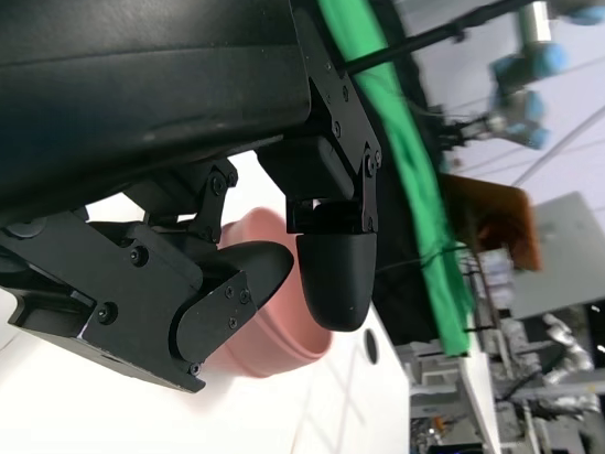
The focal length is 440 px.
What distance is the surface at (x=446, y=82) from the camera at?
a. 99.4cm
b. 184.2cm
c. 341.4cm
b
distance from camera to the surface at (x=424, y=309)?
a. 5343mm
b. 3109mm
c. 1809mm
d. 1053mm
d
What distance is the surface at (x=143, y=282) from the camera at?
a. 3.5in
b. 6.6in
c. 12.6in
a
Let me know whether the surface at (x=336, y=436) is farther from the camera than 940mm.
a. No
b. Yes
a
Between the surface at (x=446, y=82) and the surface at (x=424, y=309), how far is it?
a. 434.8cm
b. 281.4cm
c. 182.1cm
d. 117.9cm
d
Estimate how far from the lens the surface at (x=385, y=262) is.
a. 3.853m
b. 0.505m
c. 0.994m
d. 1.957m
c
